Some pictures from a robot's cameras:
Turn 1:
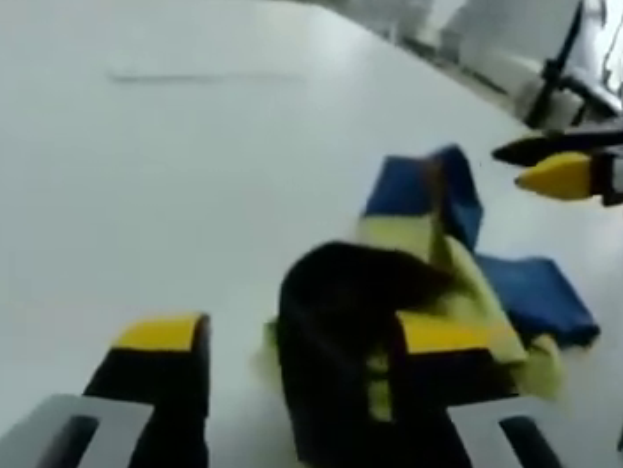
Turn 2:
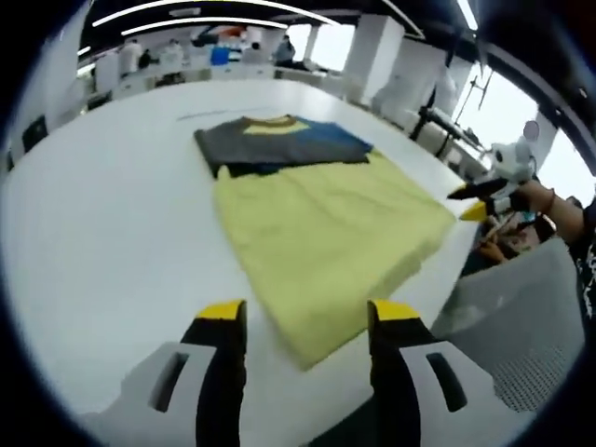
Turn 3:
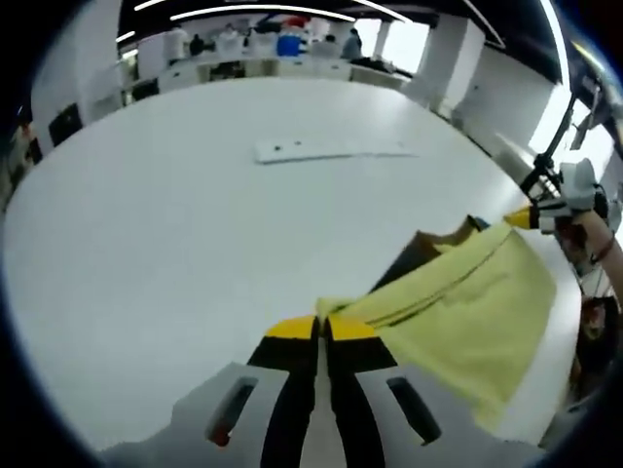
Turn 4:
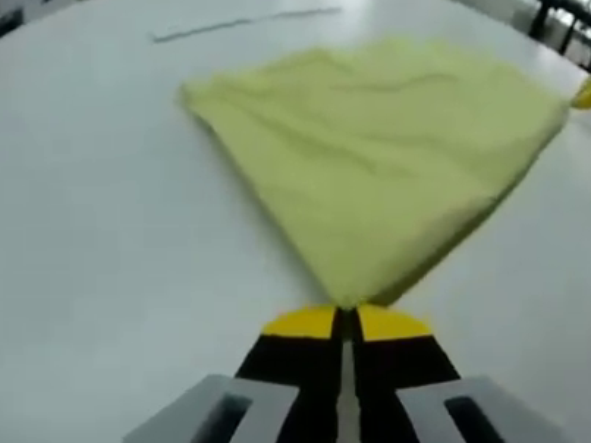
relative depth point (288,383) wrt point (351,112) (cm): -13.9
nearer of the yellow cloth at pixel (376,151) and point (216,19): yellow cloth at pixel (376,151)
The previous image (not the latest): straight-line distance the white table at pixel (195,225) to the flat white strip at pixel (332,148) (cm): 20.7
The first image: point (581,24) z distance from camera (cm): 63.0
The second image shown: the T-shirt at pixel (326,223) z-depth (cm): 21.1
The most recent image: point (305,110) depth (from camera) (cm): 20.8
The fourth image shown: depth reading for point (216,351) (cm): 11.7
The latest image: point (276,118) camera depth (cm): 20.1
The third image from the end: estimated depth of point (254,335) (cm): 12.0
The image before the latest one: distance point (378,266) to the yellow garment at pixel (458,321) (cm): 8.9
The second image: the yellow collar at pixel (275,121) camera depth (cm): 38.9
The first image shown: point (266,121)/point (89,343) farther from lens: point (266,121)
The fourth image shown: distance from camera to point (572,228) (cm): 15.0
